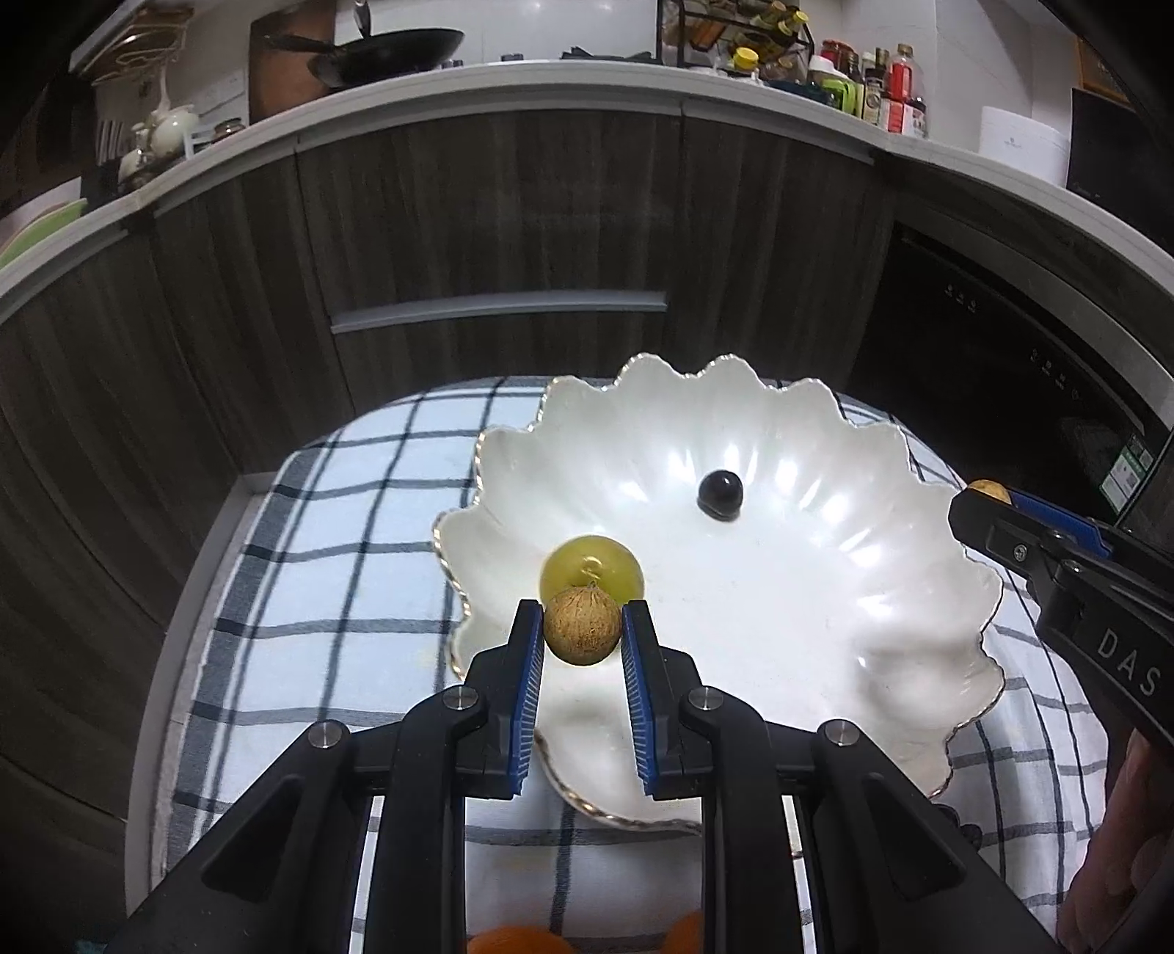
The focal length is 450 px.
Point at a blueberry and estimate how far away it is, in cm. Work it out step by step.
Location: (719, 494)
Edge pixels: (713, 517), (728, 471)
Apparent size = √((728 − 713)² + (517 − 471)²) = 48 px
Physical size ≈ 2.9 cm
Depth = focal length × physical size ÷ apparent size = 450 × 2.9 ÷ 48 = 27.2 cm
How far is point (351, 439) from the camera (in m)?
0.327
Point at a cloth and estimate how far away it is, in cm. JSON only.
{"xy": [340, 610], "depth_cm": 22.3}
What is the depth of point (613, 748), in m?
0.165
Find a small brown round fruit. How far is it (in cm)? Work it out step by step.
Location: (580, 624)
Edge pixels: (582, 586), (582, 665)
Apparent size = 665 − 586 = 79 px
Physical size ≈ 2.1 cm
Depth = focal length × physical size ÷ apparent size = 450 × 2.1 ÷ 79 = 12.0 cm
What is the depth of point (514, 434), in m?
0.240
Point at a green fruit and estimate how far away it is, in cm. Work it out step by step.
Location: (585, 561)
Edge pixels: (541, 570), (640, 570)
Apparent size = 640 − 541 = 99 px
Physical size ≈ 4.3 cm
Depth = focal length × physical size ÷ apparent size = 450 × 4.3 ÷ 99 = 19.5 cm
